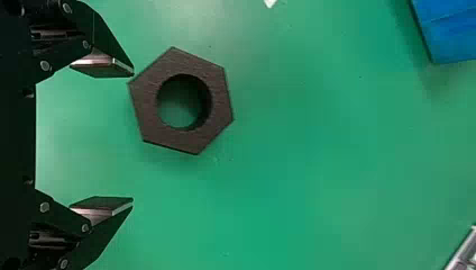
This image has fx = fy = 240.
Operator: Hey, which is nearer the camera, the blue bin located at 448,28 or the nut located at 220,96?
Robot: The nut.
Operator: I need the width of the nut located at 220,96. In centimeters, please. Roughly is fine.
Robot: Roughly 9 cm.
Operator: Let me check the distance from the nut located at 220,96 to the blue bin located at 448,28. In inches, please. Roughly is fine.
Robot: Roughly 14 in.
